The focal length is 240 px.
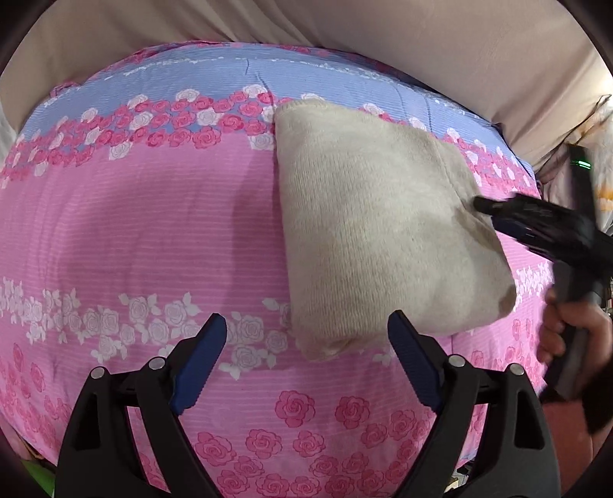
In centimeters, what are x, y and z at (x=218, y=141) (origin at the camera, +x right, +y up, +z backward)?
(-11.0, 14.0, -26.4)

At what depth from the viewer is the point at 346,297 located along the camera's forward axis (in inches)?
6.63

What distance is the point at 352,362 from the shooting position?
21.6 cm

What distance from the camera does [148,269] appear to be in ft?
0.622

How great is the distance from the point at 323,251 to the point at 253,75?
331mm

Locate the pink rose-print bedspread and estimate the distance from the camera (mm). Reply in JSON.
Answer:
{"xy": [153, 230], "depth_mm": 203}

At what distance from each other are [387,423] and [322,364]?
0.363ft

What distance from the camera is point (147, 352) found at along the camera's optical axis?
16.3 centimetres

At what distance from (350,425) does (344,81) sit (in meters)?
0.512

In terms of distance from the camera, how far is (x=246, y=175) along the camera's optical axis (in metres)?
0.258

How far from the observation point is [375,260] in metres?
0.177

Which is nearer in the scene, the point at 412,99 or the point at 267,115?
the point at 267,115

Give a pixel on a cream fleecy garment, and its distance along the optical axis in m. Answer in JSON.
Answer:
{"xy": [383, 222], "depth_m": 0.191}

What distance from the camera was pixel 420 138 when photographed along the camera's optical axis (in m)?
0.259

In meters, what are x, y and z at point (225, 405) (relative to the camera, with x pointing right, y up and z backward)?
(-0.071, -0.138, -0.170)

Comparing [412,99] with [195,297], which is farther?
[412,99]

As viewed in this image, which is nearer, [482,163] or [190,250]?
[190,250]

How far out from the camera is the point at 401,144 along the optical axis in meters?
0.252

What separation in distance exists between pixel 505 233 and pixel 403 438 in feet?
0.971
